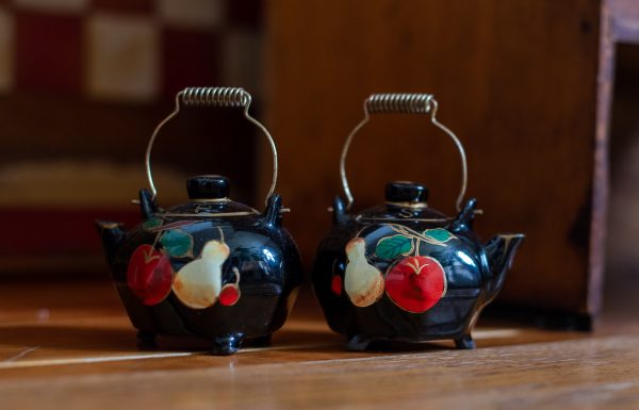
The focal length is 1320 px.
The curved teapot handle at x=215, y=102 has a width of 4.5 centimeters.
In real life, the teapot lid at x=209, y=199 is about 3.3 centimeters long.
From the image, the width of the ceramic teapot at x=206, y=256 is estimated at 6.3 centimeters.
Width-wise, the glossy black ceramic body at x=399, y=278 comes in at 6.6 centimeters.
